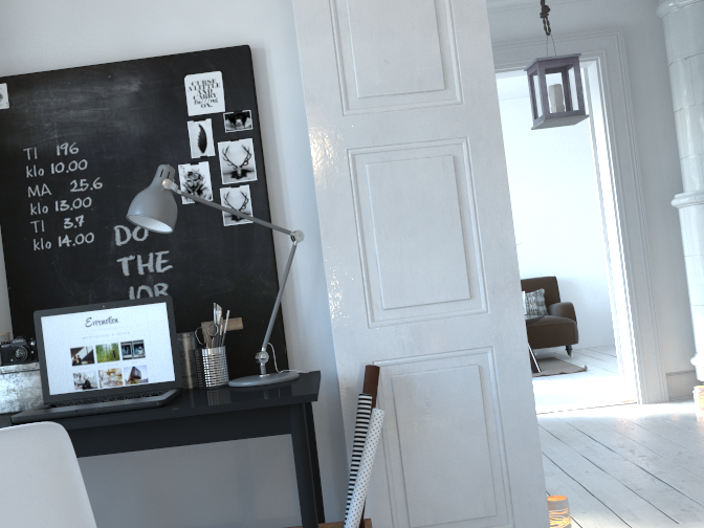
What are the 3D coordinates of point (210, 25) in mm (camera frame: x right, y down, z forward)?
(-505, -847, 3289)

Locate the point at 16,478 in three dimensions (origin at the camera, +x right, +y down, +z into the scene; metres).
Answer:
(-0.74, 0.47, 1.99)

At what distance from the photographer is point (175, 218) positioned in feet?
9.15

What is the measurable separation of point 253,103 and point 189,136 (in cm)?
25

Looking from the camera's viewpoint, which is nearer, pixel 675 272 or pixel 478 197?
pixel 478 197

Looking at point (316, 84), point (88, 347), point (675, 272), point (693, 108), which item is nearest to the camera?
point (88, 347)

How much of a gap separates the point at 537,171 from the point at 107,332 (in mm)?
8079

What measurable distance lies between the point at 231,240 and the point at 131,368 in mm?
597

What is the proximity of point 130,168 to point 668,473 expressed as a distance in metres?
2.79

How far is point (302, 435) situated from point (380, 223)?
0.89 metres

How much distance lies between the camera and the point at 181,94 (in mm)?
3227

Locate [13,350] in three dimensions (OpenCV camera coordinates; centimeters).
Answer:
(-106, 27, 285)

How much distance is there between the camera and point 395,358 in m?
3.14

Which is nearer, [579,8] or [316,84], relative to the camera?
[316,84]

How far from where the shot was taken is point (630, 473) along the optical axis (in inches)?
174

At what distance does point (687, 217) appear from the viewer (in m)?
6.02

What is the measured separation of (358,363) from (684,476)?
1.95m

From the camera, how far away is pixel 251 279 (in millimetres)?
3217

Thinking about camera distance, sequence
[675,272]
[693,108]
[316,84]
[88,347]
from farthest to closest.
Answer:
[675,272]
[693,108]
[316,84]
[88,347]

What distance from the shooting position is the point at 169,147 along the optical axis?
322 cm

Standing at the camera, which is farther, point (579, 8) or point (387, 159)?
point (579, 8)

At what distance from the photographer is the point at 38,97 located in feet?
10.6

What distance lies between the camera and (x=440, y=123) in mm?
3191
